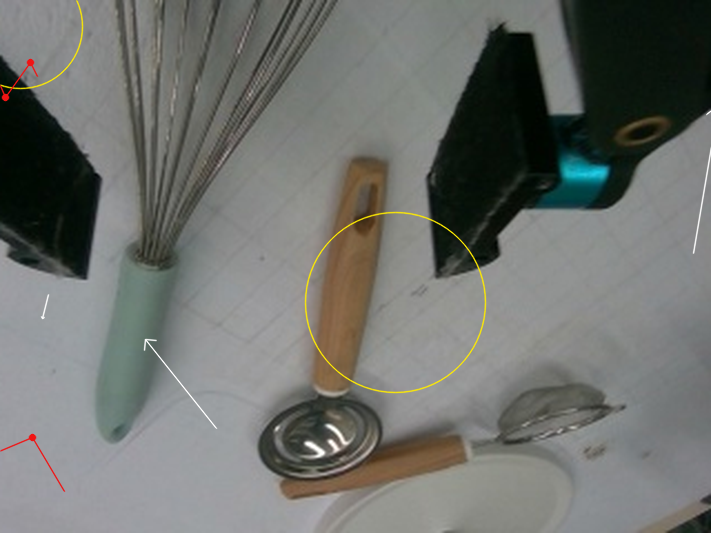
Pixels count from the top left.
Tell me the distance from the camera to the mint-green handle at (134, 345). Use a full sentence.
The mint-green handle at (134, 345) sits 19.7 cm from the camera.

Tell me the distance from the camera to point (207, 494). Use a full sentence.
From the viewpoint of this photo, point (207, 494) is 30.2 cm away.

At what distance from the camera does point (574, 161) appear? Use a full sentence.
Relative to the camera, point (574, 161) sits at a depth of 7.7 cm.

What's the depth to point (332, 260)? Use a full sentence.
The camera's distance to point (332, 260) comes out to 21.0 cm.

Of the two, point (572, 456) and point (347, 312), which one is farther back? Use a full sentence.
Of point (572, 456) and point (347, 312), the more remote from the camera is point (572, 456).

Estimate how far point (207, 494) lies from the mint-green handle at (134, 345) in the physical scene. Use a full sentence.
The distance of the mint-green handle at (134, 345) from point (207, 494) is about 15.4 cm.

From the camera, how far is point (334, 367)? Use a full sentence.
Point (334, 367) appears at a camera distance of 23.4 cm.

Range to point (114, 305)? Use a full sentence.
Seen from the camera, point (114, 305) lies at a depth of 20.7 cm.

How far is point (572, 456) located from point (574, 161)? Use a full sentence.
The segment joining point (572, 456) and point (574, 161) has a length of 36.4 cm.

